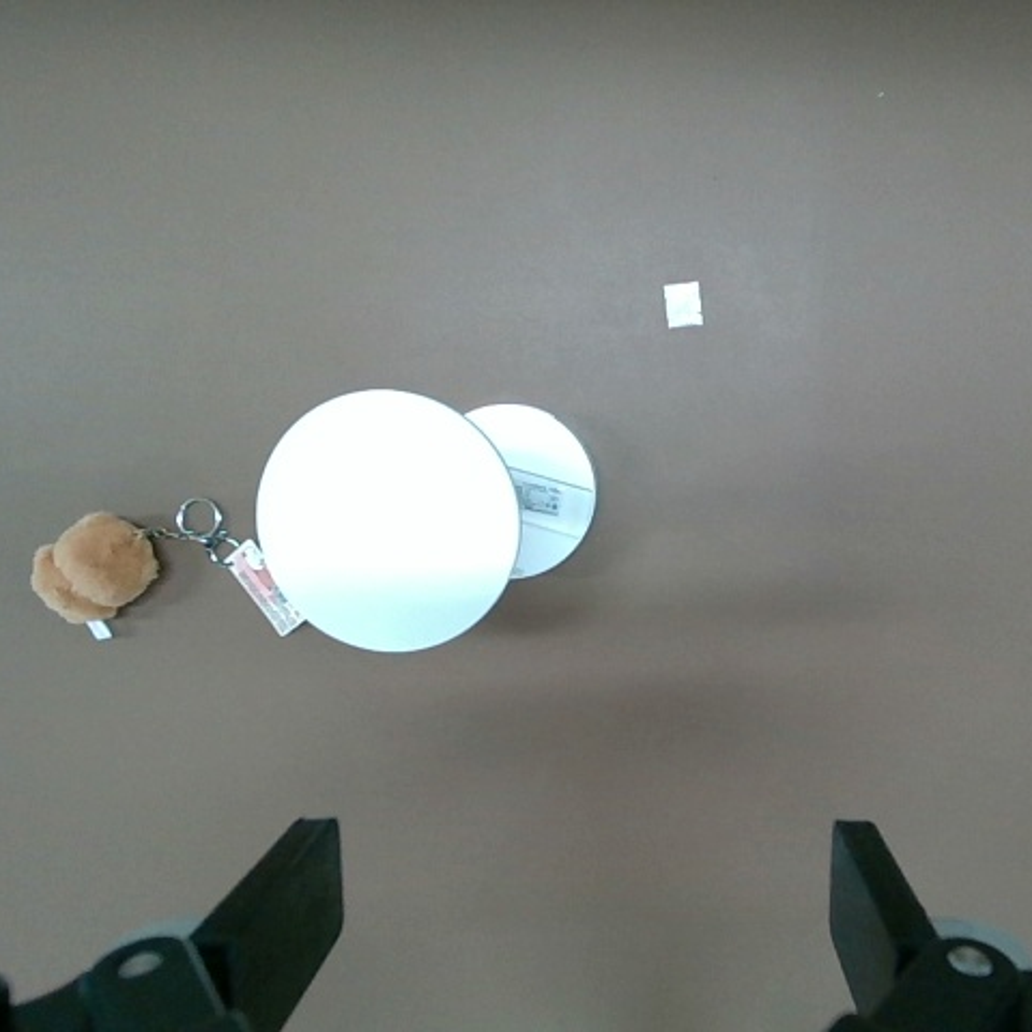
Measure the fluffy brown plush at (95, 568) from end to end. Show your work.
True size ≈ 7.9 cm
Endpoints: (47, 604), (144, 533)
Apparent size = sqrt((144 - 47)^2 + (604 - 533)^2) = 120 px
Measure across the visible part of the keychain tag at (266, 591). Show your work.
True size ≈ 7.1 cm
Endpoints: (237, 548), (292, 630)
Apparent size = sqrt((292 - 237)^2 + (630 - 548)^2) = 99 px
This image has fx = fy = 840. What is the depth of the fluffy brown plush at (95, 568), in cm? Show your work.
Distance = focal length * true size / apparent size = 840 * 7.9 / 120 = 55.3 cm
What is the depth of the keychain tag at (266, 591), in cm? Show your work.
Distance = focal length * true size / apparent size = 840 * 7.1 / 99 = 60.2 cm
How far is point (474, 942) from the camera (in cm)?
63.8
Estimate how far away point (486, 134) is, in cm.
56.0
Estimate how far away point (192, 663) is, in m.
0.606
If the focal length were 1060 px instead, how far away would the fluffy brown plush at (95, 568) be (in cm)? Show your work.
Distance = focal length * true size / apparent size = 1060 * 7.9 / 120 = 69.8 cm
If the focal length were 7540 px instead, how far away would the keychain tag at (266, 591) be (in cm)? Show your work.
Distance = focal length * true size / apparent size = 7540 * 7.1 / 99 = 540.7 cm
